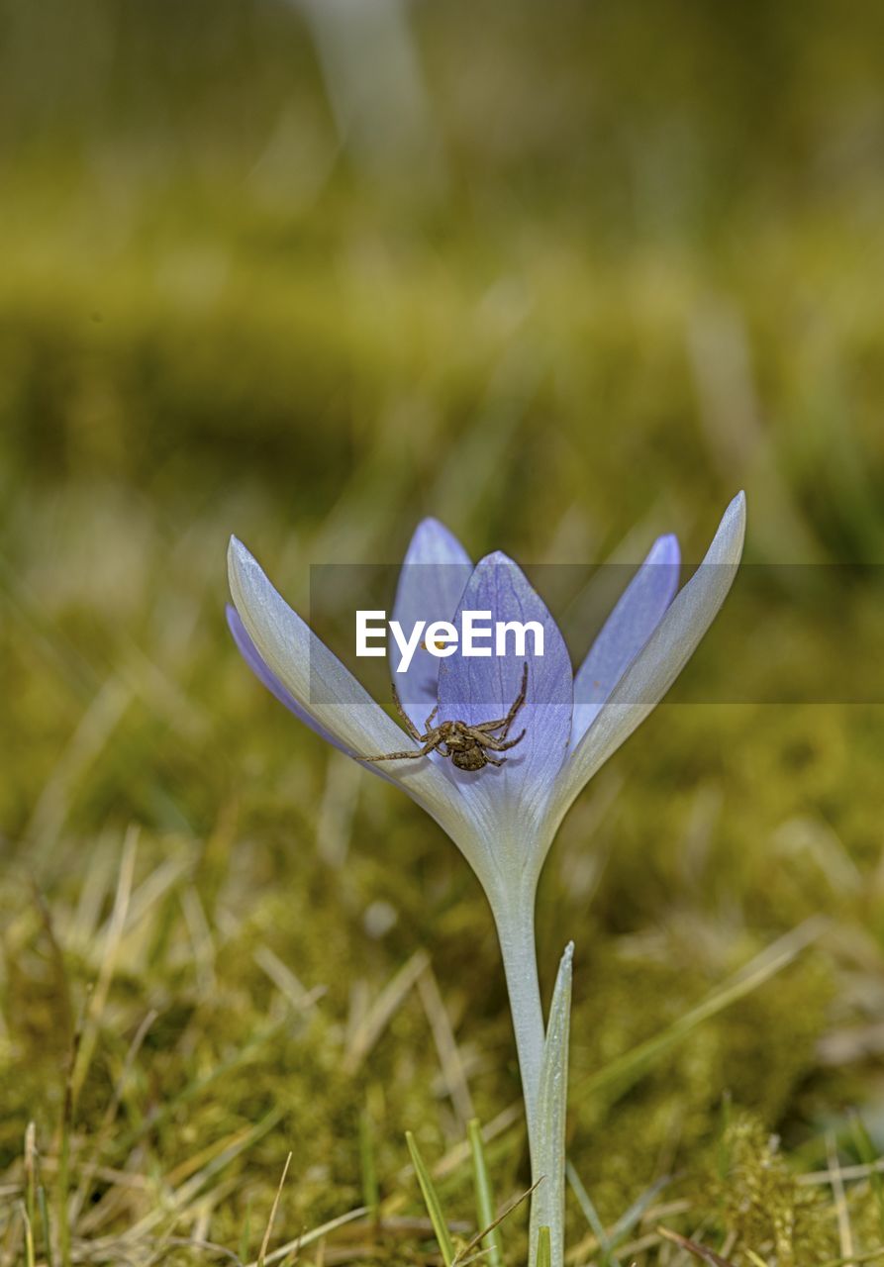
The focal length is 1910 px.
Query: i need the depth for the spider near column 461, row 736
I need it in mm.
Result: ~153 mm
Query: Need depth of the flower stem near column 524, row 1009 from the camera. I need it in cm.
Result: ~15.6 cm
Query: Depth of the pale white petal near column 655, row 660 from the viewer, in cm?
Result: ~14.9 cm
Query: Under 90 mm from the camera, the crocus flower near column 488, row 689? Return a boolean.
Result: False
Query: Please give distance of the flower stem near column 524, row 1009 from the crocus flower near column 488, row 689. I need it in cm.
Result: ~2.7 cm
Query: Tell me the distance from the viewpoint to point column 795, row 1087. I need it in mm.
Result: ~217 mm
